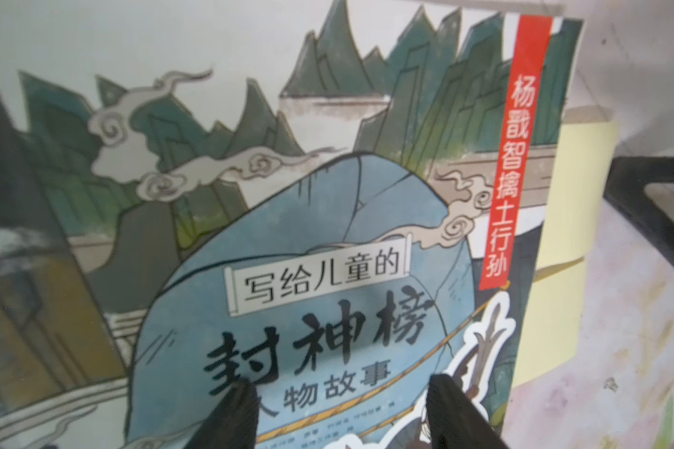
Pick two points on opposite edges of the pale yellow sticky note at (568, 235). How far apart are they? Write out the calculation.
Actual span: about 10.5 cm
Edge pixels: (542, 374), (590, 123)
Span in pixels = sqrt((590 - 542)^2 + (374 - 123)^2) = 256 px
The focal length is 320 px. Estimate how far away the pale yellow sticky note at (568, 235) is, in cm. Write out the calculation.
Distance = focal length * actual span / span in pixels = 320 * 10.5 / 256 = 13.1 cm
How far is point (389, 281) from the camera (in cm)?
9.7
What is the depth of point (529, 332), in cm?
13.4
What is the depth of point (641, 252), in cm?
15.2
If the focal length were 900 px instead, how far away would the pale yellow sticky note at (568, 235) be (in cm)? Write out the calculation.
Distance = focal length * actual span / span in pixels = 900 * 10.5 / 256 = 36.9 cm
